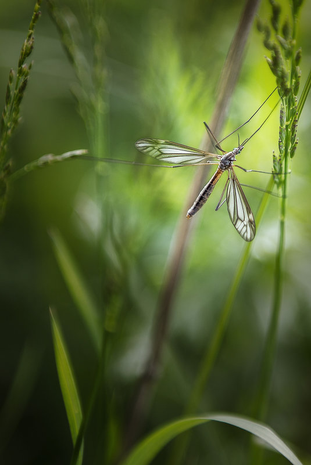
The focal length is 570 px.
Which is the more faraway one, the spot at pixel [177, 41] or the crane fly near [223, 163]?
spot at pixel [177, 41]
The spot at pixel [266, 245]: less than 31 centimeters from camera? Reply YES or NO.
YES
Give me the range from the camera to the spot at pixel [196, 328]. In centimetres, please. Just the number.
20.0
How much distance lies between the spot at pixel [196, 328] and the crane fly near [223, 163], point to point in centimetres? Just the number.
8.0
How far apart, point to point, are the spot at pixel [266, 245] and the spot at pixel [210, 159] in centimetres? Just the number.
5.7
depth of the spot at pixel [210, 159]
In centimetres, please. Just the number.
13.9
